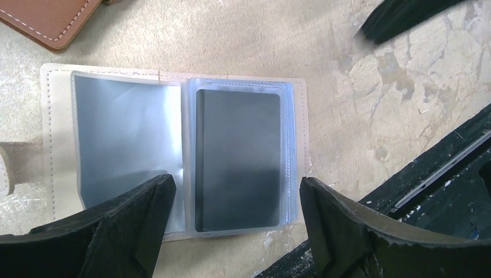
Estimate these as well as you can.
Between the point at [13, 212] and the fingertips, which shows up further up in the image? The fingertips
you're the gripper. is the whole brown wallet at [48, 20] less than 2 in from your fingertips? Nope
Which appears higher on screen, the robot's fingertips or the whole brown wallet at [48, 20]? The whole brown wallet at [48, 20]
